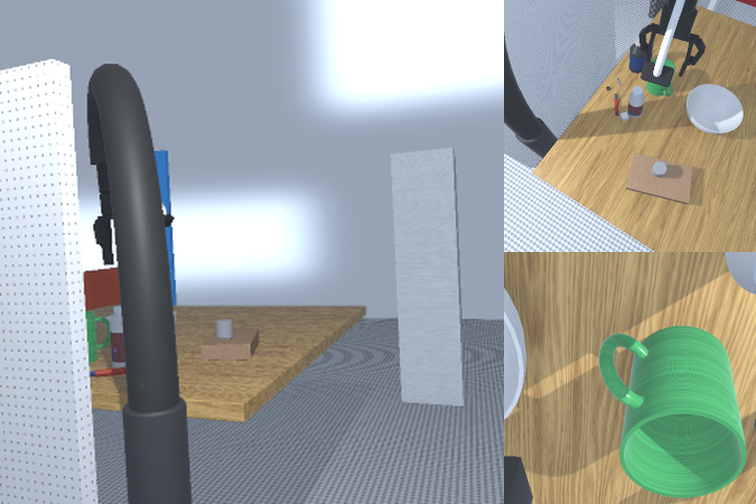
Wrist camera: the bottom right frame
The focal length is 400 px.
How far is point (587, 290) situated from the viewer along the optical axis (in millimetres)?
310

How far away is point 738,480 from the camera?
425 millimetres

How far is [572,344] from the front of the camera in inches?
13.39

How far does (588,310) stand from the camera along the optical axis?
12.59 inches

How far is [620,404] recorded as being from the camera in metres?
0.375
